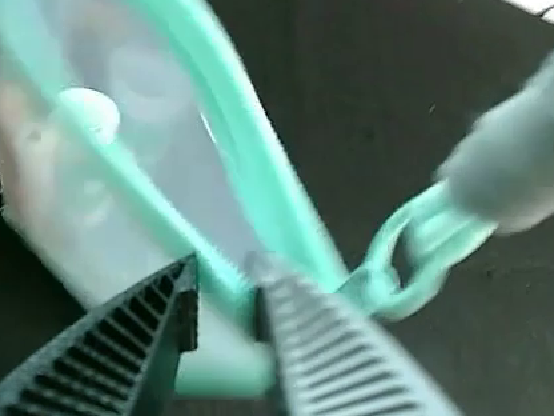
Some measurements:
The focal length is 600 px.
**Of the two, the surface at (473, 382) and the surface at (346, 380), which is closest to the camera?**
surface at (346, 380)

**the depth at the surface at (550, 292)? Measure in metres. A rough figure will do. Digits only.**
0.47

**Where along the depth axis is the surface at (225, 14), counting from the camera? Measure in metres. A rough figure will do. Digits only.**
0.34

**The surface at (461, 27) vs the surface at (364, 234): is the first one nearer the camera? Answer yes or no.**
No

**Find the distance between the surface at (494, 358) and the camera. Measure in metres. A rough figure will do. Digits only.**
0.43

